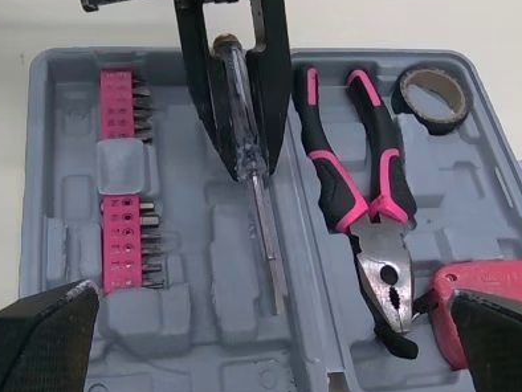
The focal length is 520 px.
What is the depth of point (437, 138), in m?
0.29
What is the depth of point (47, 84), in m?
0.26
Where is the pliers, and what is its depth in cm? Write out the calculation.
Location: (374, 221)
Edge pixels: (325, 220), (414, 197)
Span in pixels = sqrt((414 - 325)^2 + (220 - 197)^2) = 92 px
Actual span ≈ 4.7 cm
Distance from the camera = focal length * actual span / span in pixels = 520 * 4.7 / 92 = 26.6 cm
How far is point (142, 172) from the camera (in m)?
0.24
